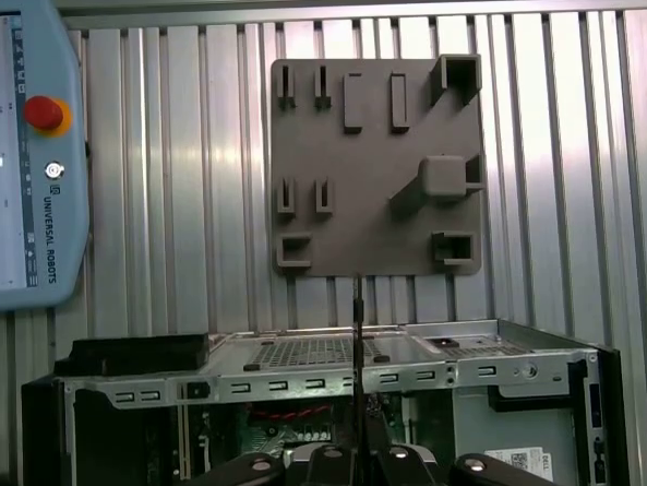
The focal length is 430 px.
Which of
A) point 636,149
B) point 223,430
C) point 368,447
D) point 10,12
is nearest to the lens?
point 368,447

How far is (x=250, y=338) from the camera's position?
1.292 ft

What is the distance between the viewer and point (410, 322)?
426 mm

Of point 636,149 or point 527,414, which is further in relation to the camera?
point 636,149

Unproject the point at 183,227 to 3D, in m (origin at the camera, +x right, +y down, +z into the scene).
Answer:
(-0.138, -0.015, 0.428)

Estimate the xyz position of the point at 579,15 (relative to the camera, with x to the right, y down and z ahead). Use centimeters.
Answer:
(27.1, -24.0, 45.2)

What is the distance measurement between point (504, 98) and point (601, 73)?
10.8 centimetres

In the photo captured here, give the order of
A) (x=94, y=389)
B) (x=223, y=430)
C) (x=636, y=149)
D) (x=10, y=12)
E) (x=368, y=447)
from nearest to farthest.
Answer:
(x=368, y=447) < (x=94, y=389) < (x=223, y=430) < (x=10, y=12) < (x=636, y=149)

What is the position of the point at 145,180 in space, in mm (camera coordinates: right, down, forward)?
(-176, -62, 430)

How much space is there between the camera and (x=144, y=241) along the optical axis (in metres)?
0.43

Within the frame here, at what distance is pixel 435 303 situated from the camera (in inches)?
16.82

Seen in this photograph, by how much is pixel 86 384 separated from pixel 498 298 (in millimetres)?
361

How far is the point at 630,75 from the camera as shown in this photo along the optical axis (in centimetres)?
44.5

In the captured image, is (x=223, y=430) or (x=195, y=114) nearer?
(x=223, y=430)

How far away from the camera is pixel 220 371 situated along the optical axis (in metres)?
0.27

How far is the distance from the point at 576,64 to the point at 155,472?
22.92 inches

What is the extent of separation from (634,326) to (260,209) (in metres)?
0.40

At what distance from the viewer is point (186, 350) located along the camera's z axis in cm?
28.1

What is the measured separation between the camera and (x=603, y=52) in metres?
0.45

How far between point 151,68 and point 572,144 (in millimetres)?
436

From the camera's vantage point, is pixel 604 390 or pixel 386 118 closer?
pixel 604 390

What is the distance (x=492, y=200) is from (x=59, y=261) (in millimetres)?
418

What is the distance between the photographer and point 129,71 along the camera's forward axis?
437mm
